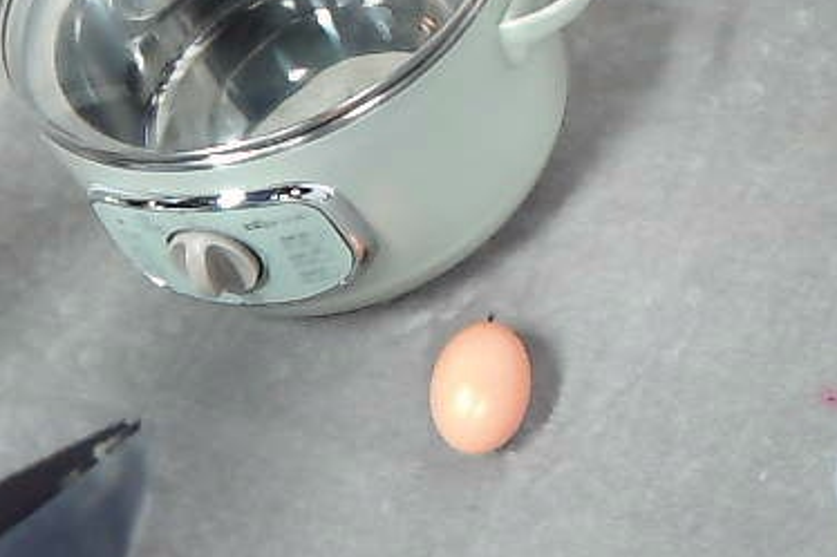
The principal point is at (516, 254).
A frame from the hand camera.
Find x, y, z, in centimetres, such that the egg is at the fingertip point plus (x, y, z) along the camera axes x right, y down, z forward.

(-1.4, 2.7, 28.3)

From the gripper's fingertips, what is the position of the lid, in centimetres? Axes: x right, y down, z forward.

(-15.3, -14.9, 37.8)

